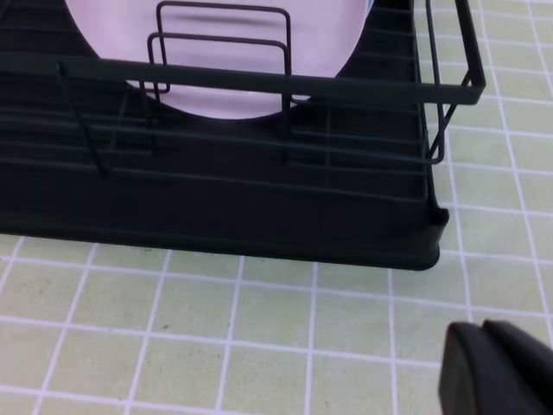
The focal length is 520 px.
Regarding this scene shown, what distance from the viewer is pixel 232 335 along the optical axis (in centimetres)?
31.4

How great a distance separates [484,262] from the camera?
1.148 ft

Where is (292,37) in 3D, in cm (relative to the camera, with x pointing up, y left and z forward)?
(12.6, -1.7, 35.9)

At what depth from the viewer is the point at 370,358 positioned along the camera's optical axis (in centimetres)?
30.9

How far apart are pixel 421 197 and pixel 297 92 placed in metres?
0.132

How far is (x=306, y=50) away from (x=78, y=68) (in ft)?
0.530

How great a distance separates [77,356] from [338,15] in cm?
26.3

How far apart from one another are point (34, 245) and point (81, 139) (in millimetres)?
82

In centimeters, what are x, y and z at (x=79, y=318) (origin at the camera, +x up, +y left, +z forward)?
(-5.7, 11.2, 31.7)

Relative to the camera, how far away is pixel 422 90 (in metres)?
0.261

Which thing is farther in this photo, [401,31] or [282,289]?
[401,31]

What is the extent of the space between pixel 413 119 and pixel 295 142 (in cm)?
9.4

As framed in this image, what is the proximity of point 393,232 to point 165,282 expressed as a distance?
0.151m

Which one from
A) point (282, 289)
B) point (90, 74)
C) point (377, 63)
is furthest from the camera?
point (377, 63)

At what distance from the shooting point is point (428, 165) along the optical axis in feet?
1.209

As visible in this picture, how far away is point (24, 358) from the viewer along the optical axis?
30.2 cm

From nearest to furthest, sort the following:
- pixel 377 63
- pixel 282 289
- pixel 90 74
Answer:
pixel 90 74
pixel 282 289
pixel 377 63

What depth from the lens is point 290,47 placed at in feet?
1.181

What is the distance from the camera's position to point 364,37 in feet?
1.468

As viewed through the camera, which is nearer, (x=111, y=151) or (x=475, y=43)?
(x=475, y=43)

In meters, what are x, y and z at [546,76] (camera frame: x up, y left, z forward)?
(0.127, -0.243, 0.461)

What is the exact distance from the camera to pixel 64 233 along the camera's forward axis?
1.120 ft

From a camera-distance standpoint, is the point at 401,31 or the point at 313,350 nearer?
the point at 313,350
